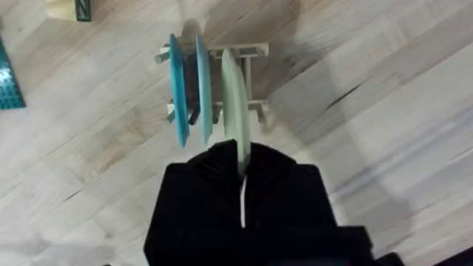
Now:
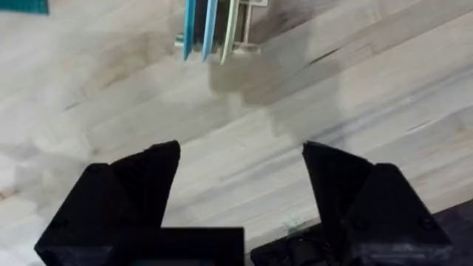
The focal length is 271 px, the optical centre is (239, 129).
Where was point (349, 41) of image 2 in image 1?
[372, 74]
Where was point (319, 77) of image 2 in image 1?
[341, 119]
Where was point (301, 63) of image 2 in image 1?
[318, 108]
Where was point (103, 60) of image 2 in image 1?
[95, 143]
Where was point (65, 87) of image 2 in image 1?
[61, 177]
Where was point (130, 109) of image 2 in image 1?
[135, 188]
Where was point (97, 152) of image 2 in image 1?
[110, 236]
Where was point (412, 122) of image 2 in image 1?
[457, 149]
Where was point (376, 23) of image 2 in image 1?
[401, 48]
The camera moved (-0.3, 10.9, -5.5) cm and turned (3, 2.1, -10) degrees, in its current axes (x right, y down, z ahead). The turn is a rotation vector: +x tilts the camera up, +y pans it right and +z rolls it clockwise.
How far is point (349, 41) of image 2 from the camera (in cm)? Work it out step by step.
In image 1: (372, 74)
Lens distortion: small
Corrected for the turn = (372, 74) rotated by (-3, -2.1, 10) degrees = (365, 112)
Parallax in y = 112 - 41 = 71 px
Pixels from centre = 112 - 129 = -17 px
Depth = (focal length * move down - pixels from centre * move ahead) / parallax = (271 * 10.9 - (-17) * (-5.5)) / 71 = (2953.9 - 93.5) / 71 = 2860.4 / 71 = 40.3 cm
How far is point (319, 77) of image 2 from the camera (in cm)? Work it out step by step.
In image 1: (341, 119)
Lens distortion: small
Corrected for the turn = (341, 119) rotated by (-3, -2.1, 10) degrees = (329, 150)
Parallax in y = 150 - 77 = 73 px
Pixels from centre = 150 - 129 = 21 px
Depth = (focal length * move down - pixels from centre * move ahead) / parallax = (271 * 10.9 - 21 * (-5.5)) / 73 = (2953.9 - (-115.5)) / 73 = 3069.4 / 73 = 42.0 cm
